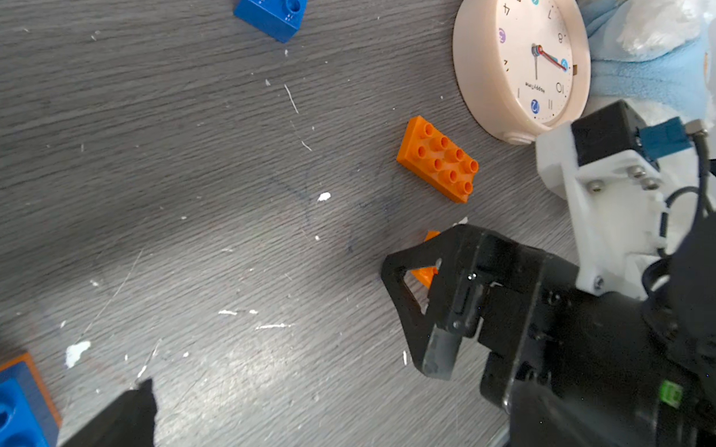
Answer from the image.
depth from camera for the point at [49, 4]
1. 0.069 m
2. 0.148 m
2
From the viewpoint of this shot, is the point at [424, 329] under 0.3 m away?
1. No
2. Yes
2
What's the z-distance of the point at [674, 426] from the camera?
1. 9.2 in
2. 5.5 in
2
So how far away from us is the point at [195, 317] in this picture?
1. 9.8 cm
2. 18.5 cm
2
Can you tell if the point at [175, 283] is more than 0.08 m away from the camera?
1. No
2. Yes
2
